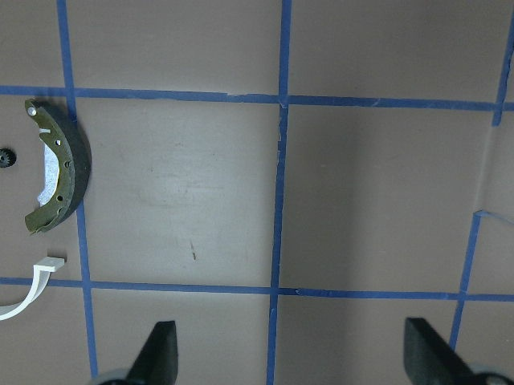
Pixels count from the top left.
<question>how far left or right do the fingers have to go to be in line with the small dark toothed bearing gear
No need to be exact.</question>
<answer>30 cm to the left</answer>
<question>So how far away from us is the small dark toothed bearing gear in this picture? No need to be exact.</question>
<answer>42 cm</answer>
